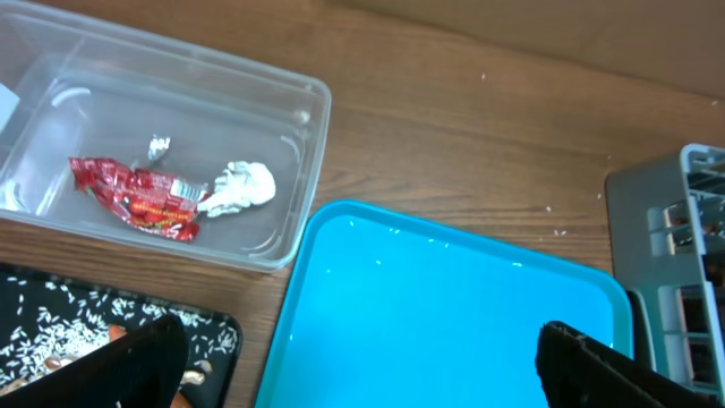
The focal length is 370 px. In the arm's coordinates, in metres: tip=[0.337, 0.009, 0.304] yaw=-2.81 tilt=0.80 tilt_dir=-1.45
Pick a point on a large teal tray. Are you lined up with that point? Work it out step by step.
Large teal tray: pixel (421, 302)
Going straight down, the gripper lands at: (299, 327)
Error right in the image ~ 0.135 m
Error up in the image ~ 0.030 m
Image right, in the arm's axes = (cos(yaw), sin(yaw)) = (cos(-2.81), sin(-2.81)) = (-0.946, -0.326)
Image up, in the arm's axes = (-sin(yaw), cos(yaw)) = (0.326, -0.946)
Move = error right * image right + error up * image up = 0.135 * (-0.946, -0.326) + 0.030 * (0.326, -0.946) = (-0.118, -0.072) m
Goal = tip + move = (0.337, 0.009) + (-0.118, -0.072) = (0.219, -0.063) m
Length of the move = sqrt((-0.118)**2 + (-0.072)**2) = 0.138 m
Lined up (within 0.02 m)? 0.138 >= 0.02, so no
